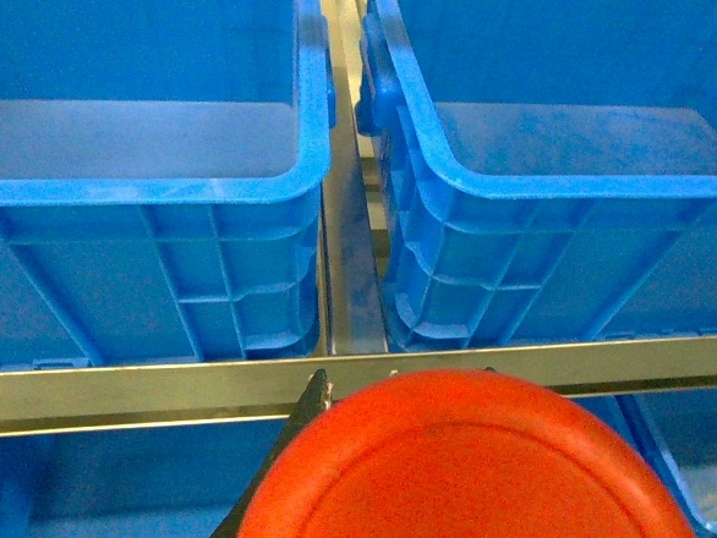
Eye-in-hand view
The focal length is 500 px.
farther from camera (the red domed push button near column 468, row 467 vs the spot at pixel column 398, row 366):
the spot at pixel column 398, row 366
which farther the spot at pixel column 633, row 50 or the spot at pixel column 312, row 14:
the spot at pixel column 633, row 50
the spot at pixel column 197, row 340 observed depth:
297 millimeters
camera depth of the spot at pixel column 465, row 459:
71 millimeters
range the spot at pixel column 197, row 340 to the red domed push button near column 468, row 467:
252 millimeters
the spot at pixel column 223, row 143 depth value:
476 millimeters
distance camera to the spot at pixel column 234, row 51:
467 millimeters
